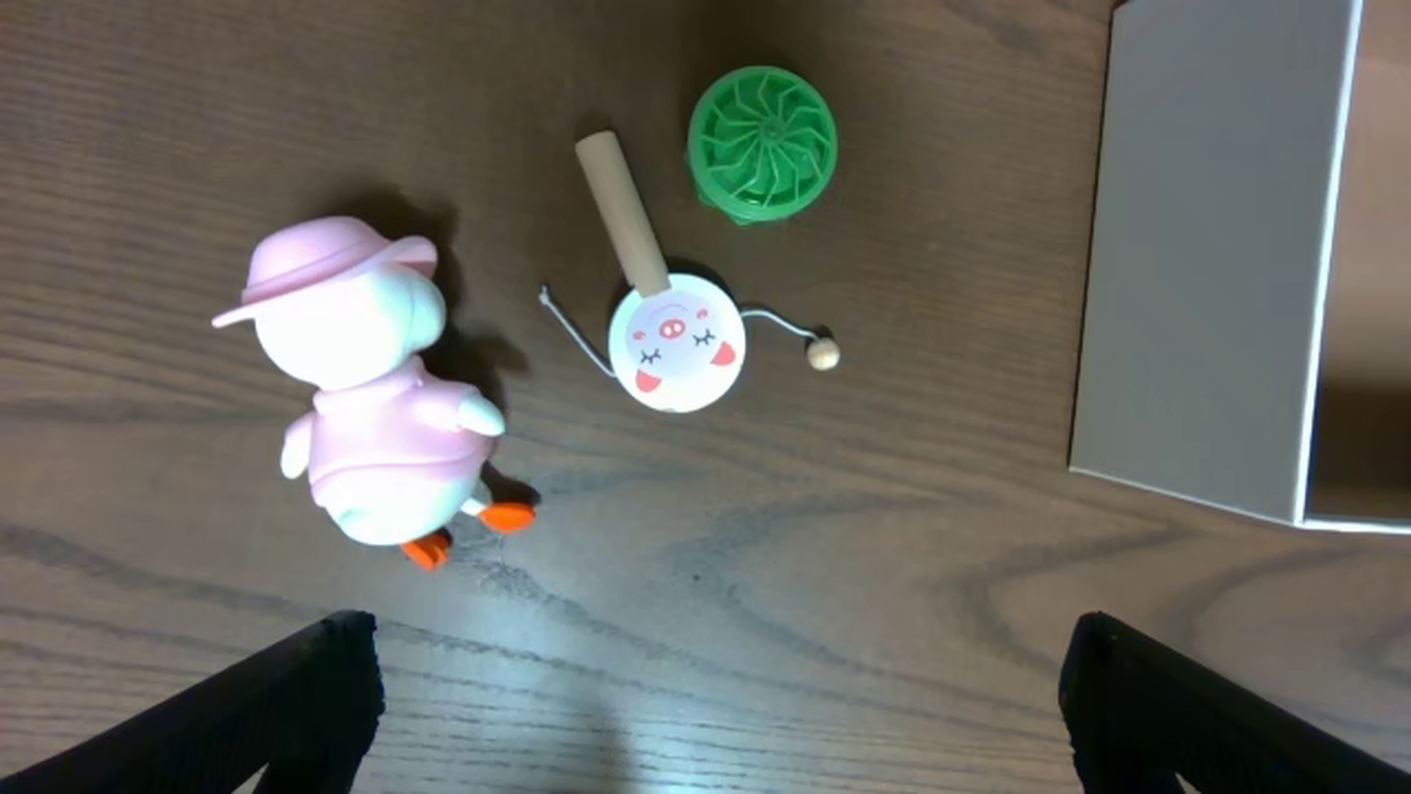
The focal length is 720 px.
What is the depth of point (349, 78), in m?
0.25
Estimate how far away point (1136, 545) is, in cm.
29.9
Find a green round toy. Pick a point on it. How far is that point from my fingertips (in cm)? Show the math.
Where the fingertips would meet: pixel (702, 652), depth ≈ 9.5 cm
Green round toy: pixel (761, 142), depth ≈ 23.9 cm
Ahead = object depth - fingertip depth = 23.9 - 9.5 = 14.4 cm
Right of the fingertips ≈ 1.8 cm
Down from the fingertips ≈ -11.9 cm
Distance = sqrt(ahead^2 + right^2 + down^2) = sqrt(14.4^2 + 1.8^2 + (-11.9)^2) = 18.8 cm
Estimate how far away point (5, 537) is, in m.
0.24
